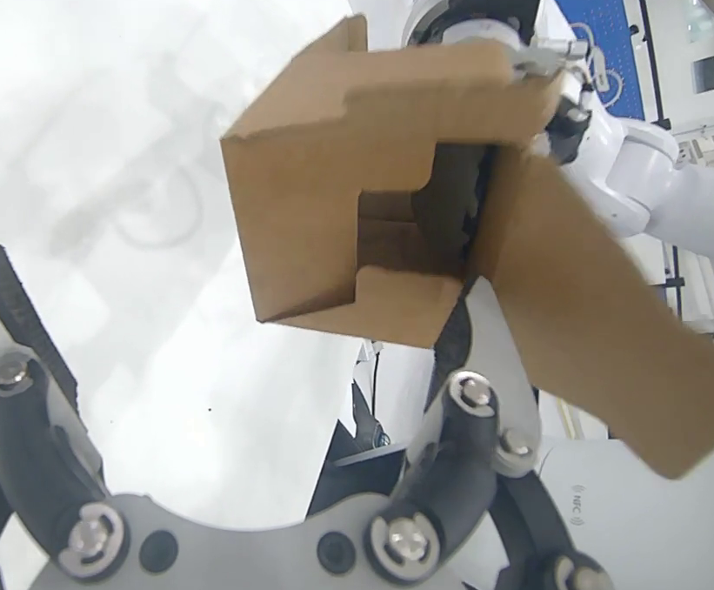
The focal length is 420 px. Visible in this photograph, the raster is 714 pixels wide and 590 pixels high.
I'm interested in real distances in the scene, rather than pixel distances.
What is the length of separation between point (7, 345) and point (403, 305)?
121 millimetres

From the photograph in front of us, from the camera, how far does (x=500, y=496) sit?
90 mm

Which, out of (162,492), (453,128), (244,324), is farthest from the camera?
(244,324)

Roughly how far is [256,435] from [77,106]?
0.931 feet

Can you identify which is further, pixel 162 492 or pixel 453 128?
pixel 162 492

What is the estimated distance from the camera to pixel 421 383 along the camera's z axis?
7.189ft

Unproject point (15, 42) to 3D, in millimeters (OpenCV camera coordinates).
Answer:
(-191, -145, 185)

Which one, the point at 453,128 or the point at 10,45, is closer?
the point at 453,128

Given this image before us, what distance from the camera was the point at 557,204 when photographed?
0.336 ft

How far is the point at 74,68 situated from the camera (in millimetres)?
217

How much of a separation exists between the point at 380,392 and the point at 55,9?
176.8 cm

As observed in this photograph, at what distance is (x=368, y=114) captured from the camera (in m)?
0.101

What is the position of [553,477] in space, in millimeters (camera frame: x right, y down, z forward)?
(198, 186, 491)

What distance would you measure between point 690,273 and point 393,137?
14.282 feet

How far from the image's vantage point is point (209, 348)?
12.17 inches

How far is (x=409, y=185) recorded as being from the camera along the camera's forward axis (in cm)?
11.5

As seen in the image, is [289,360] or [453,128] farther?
[289,360]

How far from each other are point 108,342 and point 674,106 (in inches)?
255.50

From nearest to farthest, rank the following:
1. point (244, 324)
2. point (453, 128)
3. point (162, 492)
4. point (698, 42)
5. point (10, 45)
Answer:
point (453, 128)
point (10, 45)
point (162, 492)
point (244, 324)
point (698, 42)

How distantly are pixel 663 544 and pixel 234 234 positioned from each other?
43.9 centimetres

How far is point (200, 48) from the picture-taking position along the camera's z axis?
31.7 cm

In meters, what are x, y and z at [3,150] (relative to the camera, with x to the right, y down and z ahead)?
(-0.188, -0.077, 0.180)

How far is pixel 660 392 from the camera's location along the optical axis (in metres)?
0.102
